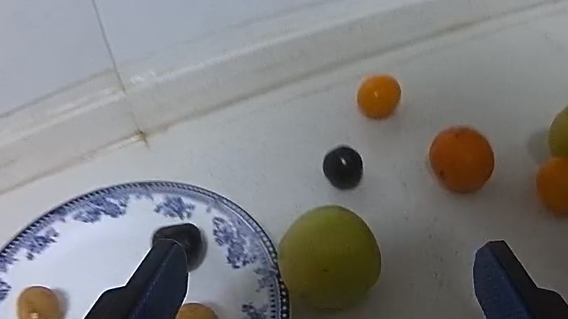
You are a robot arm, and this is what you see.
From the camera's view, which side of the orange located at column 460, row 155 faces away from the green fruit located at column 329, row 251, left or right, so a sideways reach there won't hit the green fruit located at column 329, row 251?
right

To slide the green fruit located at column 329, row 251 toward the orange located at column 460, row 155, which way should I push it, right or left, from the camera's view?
right

